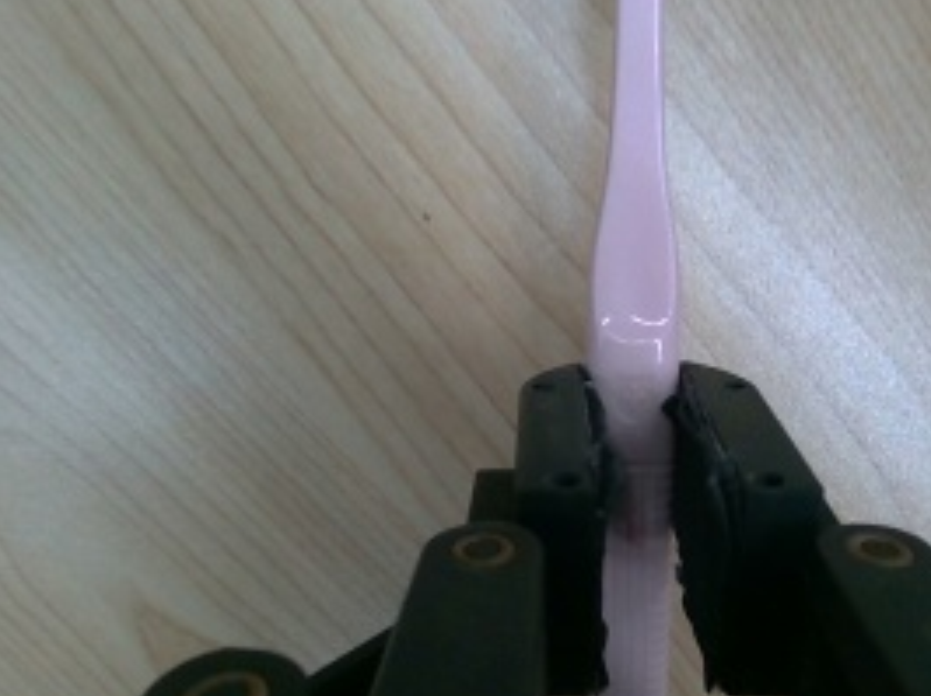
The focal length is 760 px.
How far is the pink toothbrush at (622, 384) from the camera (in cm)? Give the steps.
Real size ~ 1.1 cm
Opposite edges: (593, 384), (673, 384)
Apparent size = 673 - 593 = 80 px
Distance = focal length * real size / apparent size = 760 * 1.1 / 80 = 10.5 cm
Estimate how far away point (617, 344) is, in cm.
10.0
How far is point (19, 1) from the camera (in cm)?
13.1
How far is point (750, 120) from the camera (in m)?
0.130
